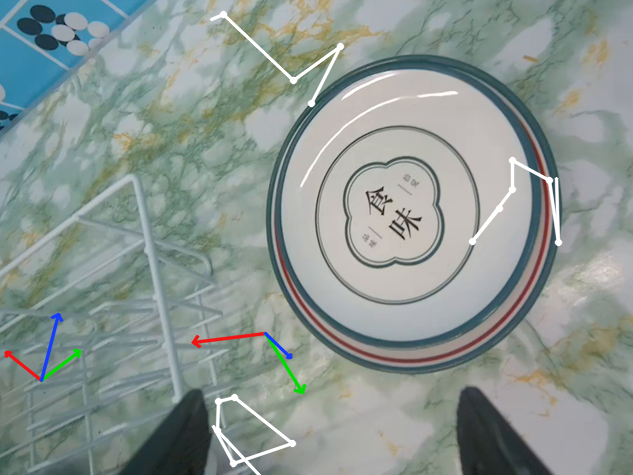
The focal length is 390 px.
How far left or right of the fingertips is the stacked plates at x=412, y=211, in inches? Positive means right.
2.3

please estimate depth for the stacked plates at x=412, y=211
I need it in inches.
10.4

